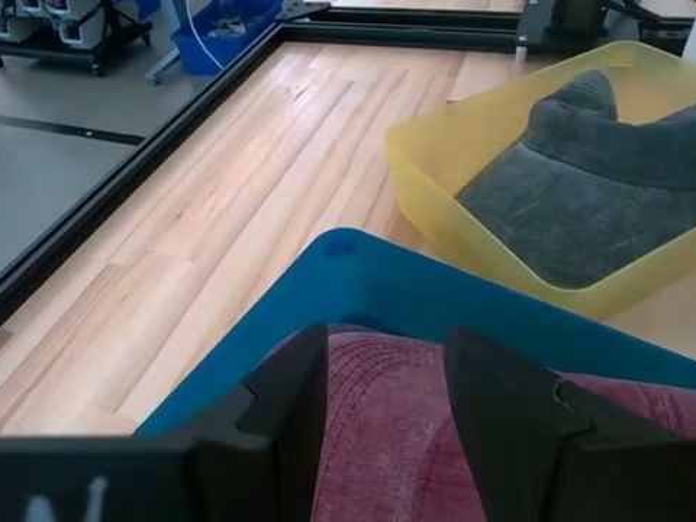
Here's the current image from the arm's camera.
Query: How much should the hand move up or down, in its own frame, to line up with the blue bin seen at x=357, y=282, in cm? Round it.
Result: down by 6 centimeters
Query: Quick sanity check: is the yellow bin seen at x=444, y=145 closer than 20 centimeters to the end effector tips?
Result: no
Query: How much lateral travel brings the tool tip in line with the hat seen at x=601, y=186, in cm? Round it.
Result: right by 15 centimeters
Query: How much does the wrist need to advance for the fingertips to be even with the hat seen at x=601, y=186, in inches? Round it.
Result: 8 inches
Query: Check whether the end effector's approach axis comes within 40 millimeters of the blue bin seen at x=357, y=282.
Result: no
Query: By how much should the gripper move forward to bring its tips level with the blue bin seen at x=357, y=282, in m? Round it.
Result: 0.18 meters
